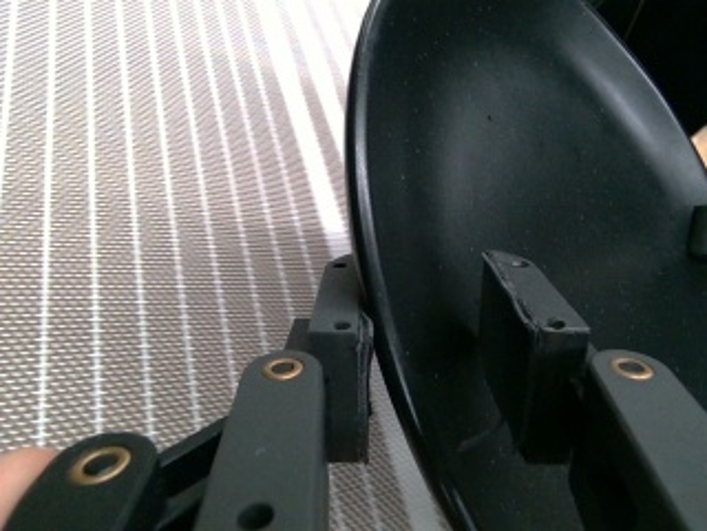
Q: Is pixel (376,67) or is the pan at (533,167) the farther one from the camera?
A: the pan at (533,167)
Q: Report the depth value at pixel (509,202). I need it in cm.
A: 15.7 cm
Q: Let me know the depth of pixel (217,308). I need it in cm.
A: 17.0 cm
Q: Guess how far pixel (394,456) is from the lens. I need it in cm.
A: 17.0 cm
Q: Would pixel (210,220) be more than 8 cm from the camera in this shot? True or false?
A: true
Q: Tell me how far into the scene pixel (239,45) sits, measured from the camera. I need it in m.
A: 0.259 m
